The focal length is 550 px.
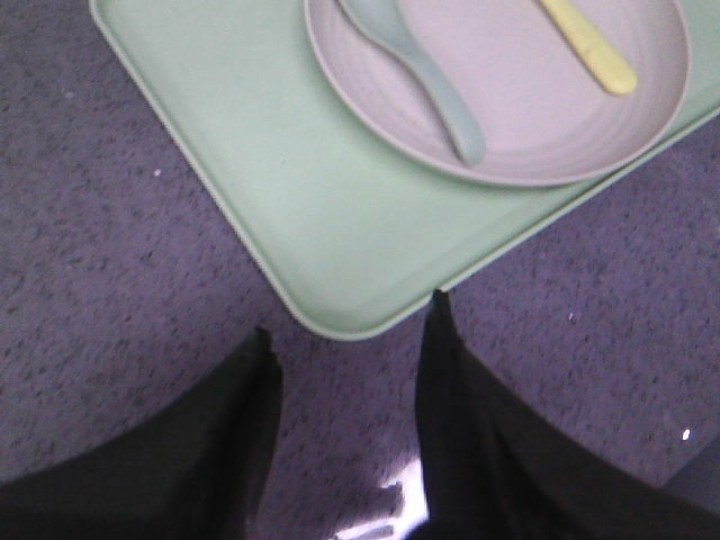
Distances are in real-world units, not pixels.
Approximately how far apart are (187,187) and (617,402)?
0.803ft

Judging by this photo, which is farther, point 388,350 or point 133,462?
point 388,350

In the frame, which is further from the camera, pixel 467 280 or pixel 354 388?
pixel 467 280

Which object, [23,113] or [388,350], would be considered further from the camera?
[23,113]

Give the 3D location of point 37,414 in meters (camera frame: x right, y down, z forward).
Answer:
(-0.143, 0.075, 0.246)

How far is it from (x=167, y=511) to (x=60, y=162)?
27.4cm

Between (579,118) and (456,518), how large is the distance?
0.290 meters

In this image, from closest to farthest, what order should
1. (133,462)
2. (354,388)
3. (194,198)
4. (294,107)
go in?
(133,462) → (354,388) → (194,198) → (294,107)

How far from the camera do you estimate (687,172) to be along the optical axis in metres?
0.330

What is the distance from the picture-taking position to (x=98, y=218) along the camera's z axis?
0.280 meters

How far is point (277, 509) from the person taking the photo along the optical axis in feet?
0.801

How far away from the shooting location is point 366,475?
0.829 feet

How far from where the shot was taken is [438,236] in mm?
295

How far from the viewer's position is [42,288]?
10.44 inches

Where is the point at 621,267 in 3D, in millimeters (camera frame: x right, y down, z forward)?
(142, 12, 303)

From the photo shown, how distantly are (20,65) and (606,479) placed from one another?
34.3 cm

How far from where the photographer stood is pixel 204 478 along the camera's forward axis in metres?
0.074

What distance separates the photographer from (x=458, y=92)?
320mm

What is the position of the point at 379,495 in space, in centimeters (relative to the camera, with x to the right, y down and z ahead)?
(0.8, 11.3, 25.0)

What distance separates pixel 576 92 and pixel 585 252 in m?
0.103

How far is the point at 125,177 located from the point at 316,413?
156 mm

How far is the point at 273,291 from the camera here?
0.277m

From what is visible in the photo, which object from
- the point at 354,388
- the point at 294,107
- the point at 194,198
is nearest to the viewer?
the point at 354,388
